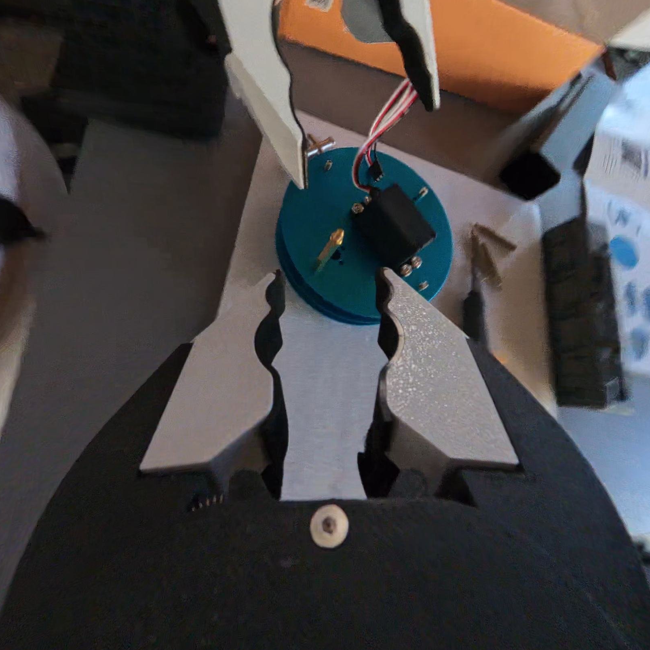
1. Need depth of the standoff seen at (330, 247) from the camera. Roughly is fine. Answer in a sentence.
From where the picture was taken, the standoff seen at (330, 247) is about 17 centimeters away.
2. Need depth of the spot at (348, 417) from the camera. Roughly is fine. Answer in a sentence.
From where the picture was taken, the spot at (348, 417) is about 22 centimeters away.
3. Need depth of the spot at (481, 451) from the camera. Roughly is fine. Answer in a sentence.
From where the picture was taken, the spot at (481, 451) is about 7 centimeters away.
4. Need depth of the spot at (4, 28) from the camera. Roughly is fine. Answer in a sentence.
From where the picture was taken, the spot at (4, 28) is about 41 centimeters away.
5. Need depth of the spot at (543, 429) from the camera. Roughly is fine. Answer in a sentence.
From where the picture was taken, the spot at (543, 429) is about 7 centimeters away.
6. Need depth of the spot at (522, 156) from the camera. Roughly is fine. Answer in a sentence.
From where the picture was taken, the spot at (522, 156) is about 29 centimeters away.
